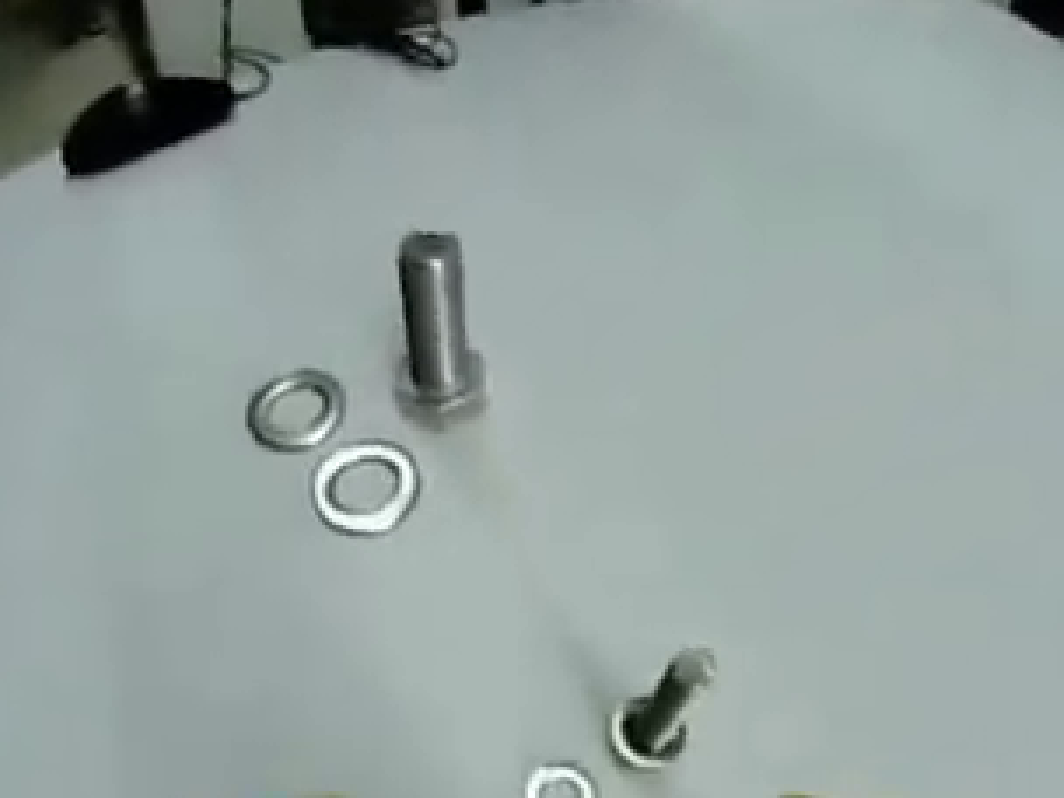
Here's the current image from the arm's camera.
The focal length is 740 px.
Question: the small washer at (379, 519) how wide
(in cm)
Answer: 3.6

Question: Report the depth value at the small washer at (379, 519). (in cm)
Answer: 23.2

